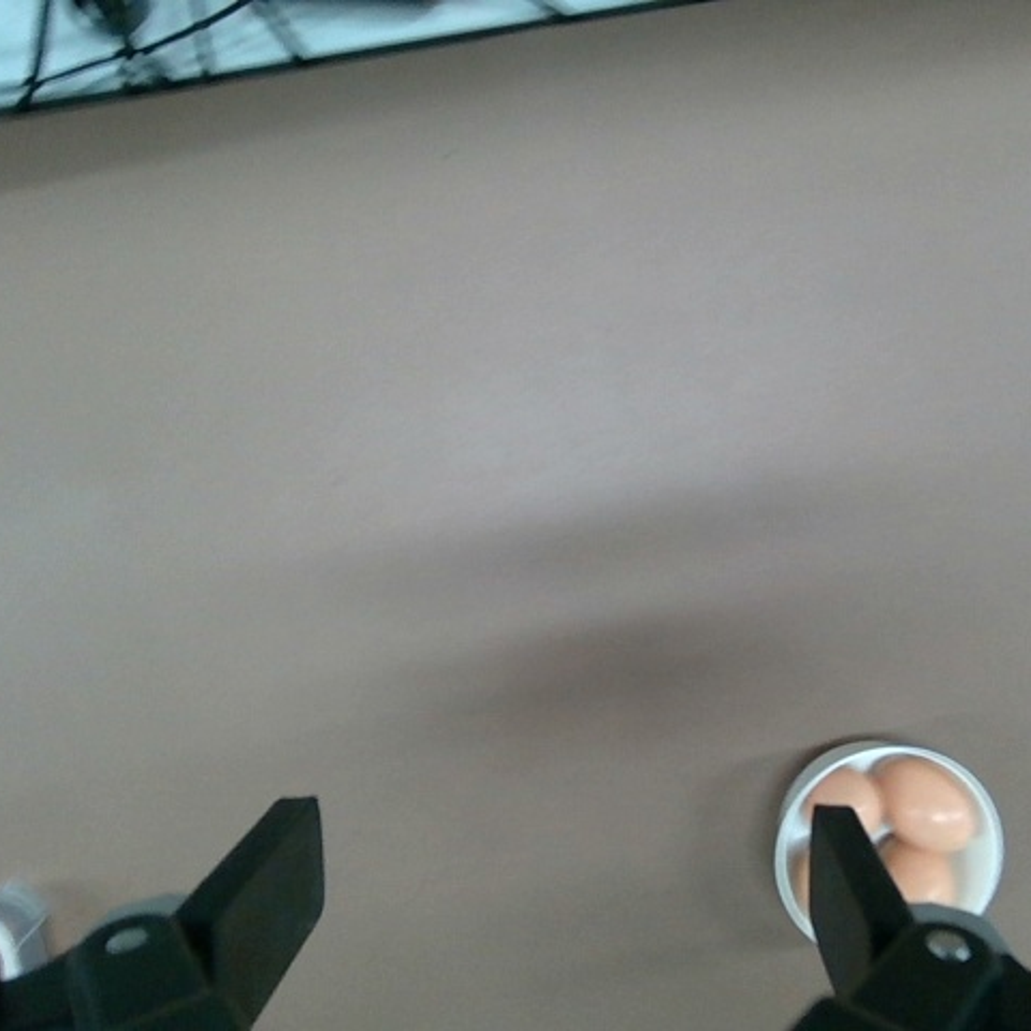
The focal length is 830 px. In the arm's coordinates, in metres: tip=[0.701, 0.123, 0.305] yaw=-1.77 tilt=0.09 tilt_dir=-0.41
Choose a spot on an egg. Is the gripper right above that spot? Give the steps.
Egg: pixel (931, 810)
Where the gripper would land: (594, 607)
Gap right in the image ≈ 0.177 m
Gap up in the image ≈ -0.106 m
Image right, in the arm's axes = (cos(yaw), sin(yaw)) = (cos(-1.77), sin(-1.77)) = (-0.198, -0.980)
Image up, in the arm's axes = (-sin(yaw), cos(yaw)) = (0.980, -0.198)
Move = gap right × image right + gap up × image up = 0.177 × (-0.198, -0.980) + (-0.106) × (0.980, -0.198) = (-0.139, -0.152) m
New position = tip + move = (0.701, 0.123) + (-0.139, -0.152) = (0.562, -0.029) m
Distance to move = √((-0.139)² + (-0.152)²) = 0.206 m
Lined up (within 0.02 m)? 0.206 ≥ 0.02, so no
